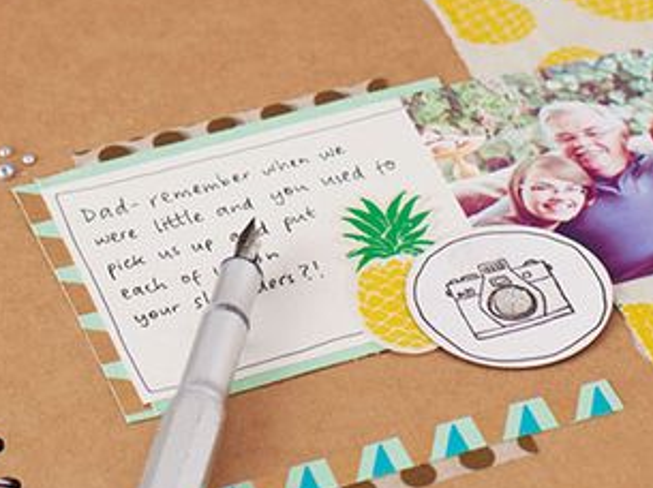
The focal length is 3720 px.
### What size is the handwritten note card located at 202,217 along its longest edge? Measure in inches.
3.3

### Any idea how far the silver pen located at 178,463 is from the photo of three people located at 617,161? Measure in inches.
5.5

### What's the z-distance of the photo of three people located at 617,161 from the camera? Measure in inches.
32.7

